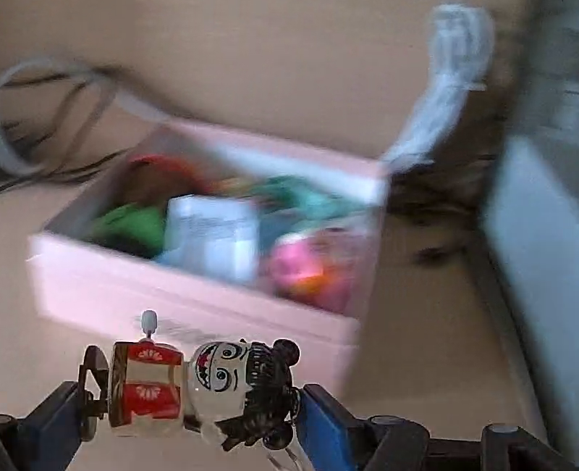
<question>depth of pixel (386, 228)</question>
<answer>The camera's distance to pixel (386, 228) comes out to 474 mm.</answer>
<question>how far away is pixel (430, 272) from the camera in this shot</question>
<answer>From where the picture was taken, pixel (430, 272) is about 429 mm away.</answer>
<question>From the camera, how far is pixel (391, 206)?</question>
<answer>Looking through the camera, pixel (391, 206) is about 495 mm away.</answer>
